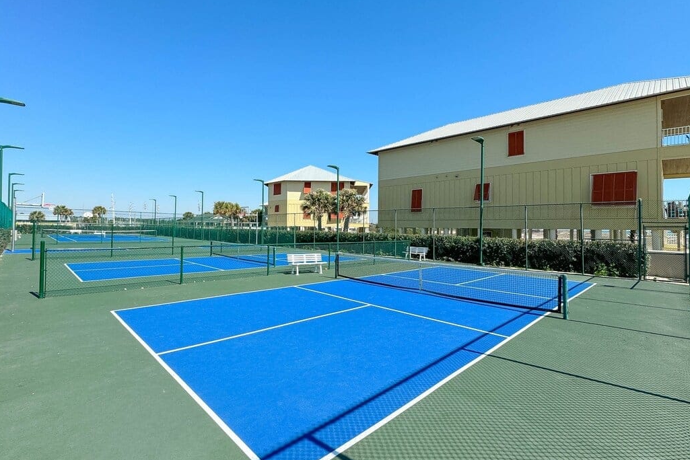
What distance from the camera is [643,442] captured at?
3648mm

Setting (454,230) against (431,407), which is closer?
(431,407)

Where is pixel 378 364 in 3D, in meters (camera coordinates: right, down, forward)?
(0.54, 2.15, 5.64)

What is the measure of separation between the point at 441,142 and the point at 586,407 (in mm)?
30437

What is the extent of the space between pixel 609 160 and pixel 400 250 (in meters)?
14.9

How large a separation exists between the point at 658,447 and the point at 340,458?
317cm

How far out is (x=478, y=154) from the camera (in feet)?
97.0

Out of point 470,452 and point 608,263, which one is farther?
point 608,263

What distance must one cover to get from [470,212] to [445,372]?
25.6 m

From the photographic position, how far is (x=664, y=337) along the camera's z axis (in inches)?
289

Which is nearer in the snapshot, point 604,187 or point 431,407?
point 431,407

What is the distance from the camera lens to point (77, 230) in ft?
132

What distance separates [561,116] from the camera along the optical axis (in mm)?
25274

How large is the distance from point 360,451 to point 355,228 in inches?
1957

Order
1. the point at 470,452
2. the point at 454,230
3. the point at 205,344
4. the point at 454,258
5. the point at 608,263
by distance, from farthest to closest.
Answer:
the point at 454,230 > the point at 454,258 > the point at 608,263 > the point at 205,344 > the point at 470,452

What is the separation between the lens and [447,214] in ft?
102

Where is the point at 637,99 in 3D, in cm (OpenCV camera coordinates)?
(1809, -813, 2174)

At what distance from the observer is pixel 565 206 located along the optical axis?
24286 millimetres

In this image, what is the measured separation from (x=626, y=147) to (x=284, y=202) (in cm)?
4262

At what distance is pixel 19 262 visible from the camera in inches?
739

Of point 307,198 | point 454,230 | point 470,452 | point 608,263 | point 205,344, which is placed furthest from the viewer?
point 307,198

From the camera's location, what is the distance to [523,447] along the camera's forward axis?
139 inches

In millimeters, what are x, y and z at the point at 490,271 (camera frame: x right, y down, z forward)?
(7432, 2094, 18022)
